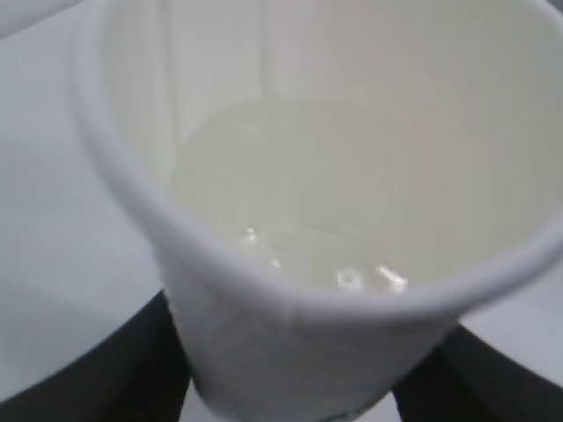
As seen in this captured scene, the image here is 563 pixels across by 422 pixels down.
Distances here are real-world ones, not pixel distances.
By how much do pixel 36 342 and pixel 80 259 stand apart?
1.87 inches

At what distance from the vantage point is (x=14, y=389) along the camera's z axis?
0.189m

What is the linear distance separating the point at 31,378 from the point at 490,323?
22.3cm

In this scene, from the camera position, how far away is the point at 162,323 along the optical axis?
0.281 feet

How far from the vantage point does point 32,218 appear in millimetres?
260

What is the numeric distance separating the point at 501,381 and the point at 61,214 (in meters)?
0.258

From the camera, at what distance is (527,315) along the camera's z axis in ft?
0.763

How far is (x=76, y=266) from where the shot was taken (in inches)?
9.32

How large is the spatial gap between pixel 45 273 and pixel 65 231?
3.0cm

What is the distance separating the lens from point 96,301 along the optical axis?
22.2 cm

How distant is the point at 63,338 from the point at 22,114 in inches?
8.12

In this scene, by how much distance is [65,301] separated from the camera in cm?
22.1

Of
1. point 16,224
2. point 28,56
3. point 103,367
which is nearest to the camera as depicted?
point 103,367

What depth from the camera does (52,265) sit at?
0.776 ft

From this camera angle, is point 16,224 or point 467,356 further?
point 16,224

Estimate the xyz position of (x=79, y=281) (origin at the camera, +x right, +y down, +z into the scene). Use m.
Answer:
(-0.107, 0.045, 0.230)

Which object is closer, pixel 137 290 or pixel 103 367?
pixel 103 367

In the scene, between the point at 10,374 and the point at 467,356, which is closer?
the point at 467,356

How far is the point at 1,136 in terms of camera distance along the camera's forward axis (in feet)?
1.029

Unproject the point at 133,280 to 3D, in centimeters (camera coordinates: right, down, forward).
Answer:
(-7.9, 4.5, 23.2)

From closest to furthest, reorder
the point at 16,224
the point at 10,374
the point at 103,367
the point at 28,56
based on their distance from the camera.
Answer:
the point at 103,367, the point at 10,374, the point at 16,224, the point at 28,56

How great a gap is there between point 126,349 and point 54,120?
0.307 meters

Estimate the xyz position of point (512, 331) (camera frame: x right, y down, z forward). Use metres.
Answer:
(0.119, 0.070, 0.225)
